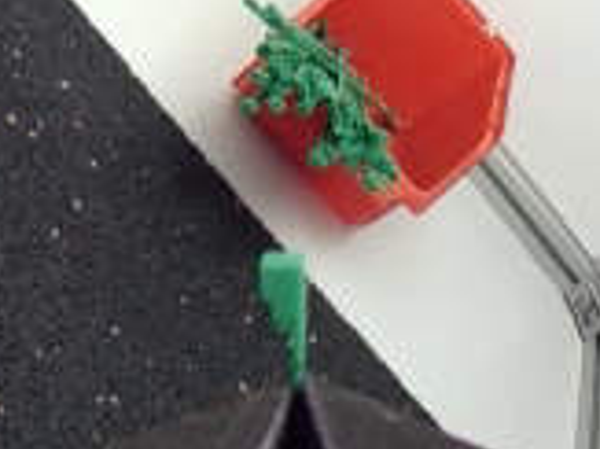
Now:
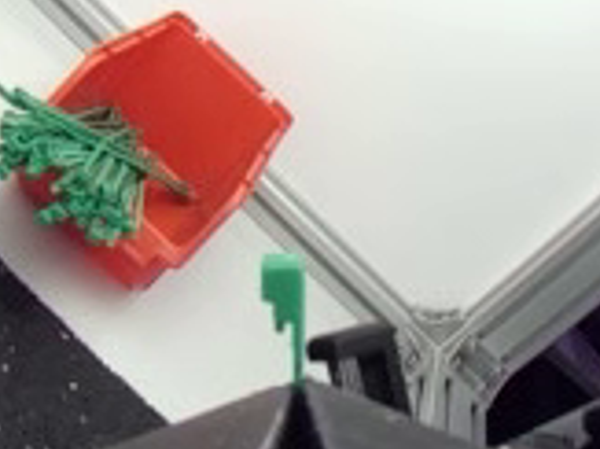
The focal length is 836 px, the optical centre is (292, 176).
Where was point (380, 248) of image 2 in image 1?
[573, 199]
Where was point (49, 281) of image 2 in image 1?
[279, 218]
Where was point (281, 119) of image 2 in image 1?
[504, 57]
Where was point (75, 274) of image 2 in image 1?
[301, 209]
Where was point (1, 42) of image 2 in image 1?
out of view
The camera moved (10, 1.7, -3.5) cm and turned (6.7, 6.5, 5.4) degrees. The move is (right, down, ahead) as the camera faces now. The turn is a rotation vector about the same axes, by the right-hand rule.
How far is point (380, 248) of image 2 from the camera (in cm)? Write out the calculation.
Same point in image 1: (573, 199)
Lens distortion: too large to triangulate
Estimated depth ≈ 86.7 cm
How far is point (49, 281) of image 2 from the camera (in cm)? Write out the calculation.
Same point in image 1: (279, 218)
Lens distortion: too large to triangulate
Estimated depth ≈ 54.1 cm
